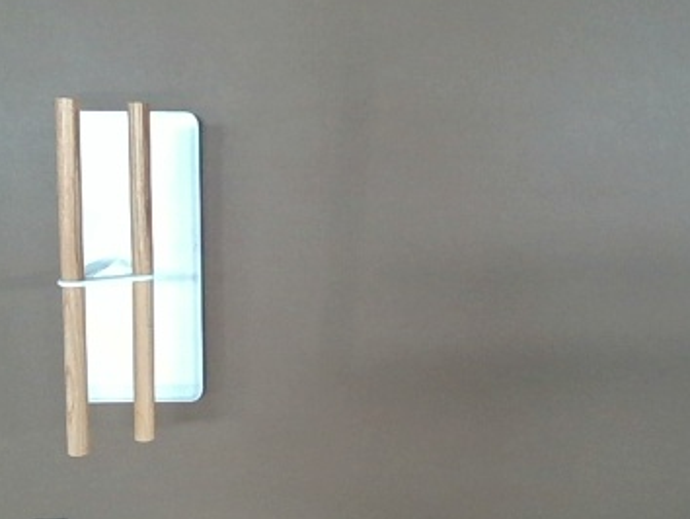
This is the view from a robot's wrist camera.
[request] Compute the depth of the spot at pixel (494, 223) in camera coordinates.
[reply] Around 654 mm.
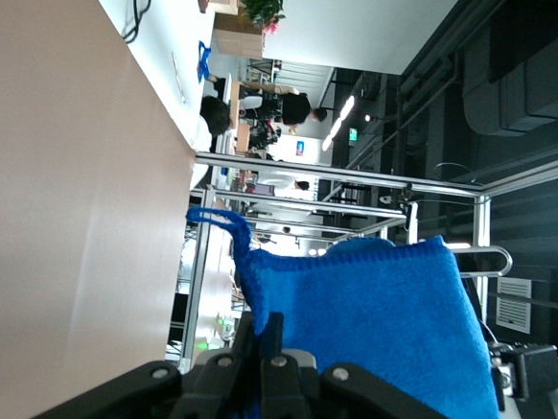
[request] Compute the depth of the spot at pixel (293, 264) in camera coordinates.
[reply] Around 183 mm.
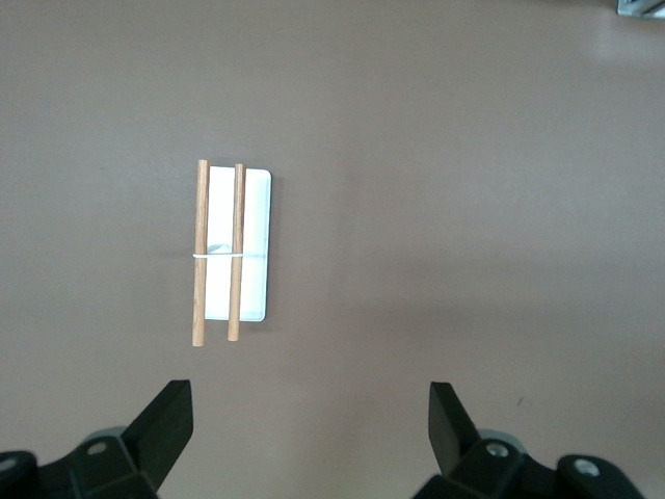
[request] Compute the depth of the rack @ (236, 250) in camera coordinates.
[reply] Around 546 mm.
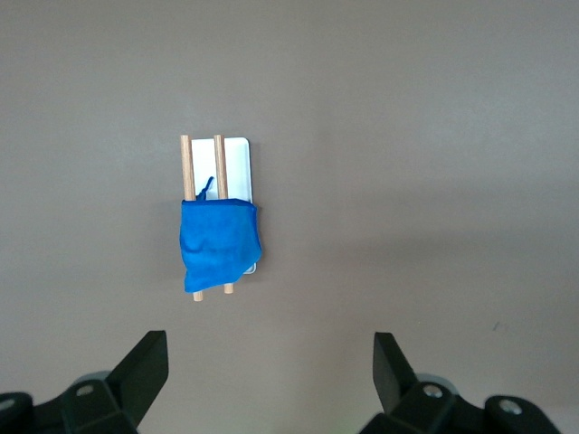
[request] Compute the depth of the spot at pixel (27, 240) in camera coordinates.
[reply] Around 642 mm.
